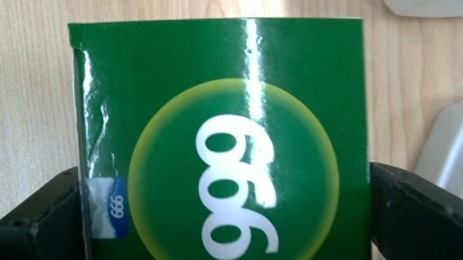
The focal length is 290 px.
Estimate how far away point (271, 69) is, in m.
0.073
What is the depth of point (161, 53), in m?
0.074
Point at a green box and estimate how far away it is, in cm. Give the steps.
Position in the image: (223, 105)
Opposite edges: (82, 174), (368, 166)
Size in pixels = sqrt((368 - 82)^2 + (174 - 166)^2) = 286 px
True size: about 6.9 cm
Depth = focal length * true size / size in pixels = 290 * 6.9 / 286 = 7.0 cm
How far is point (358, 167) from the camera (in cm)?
7.1
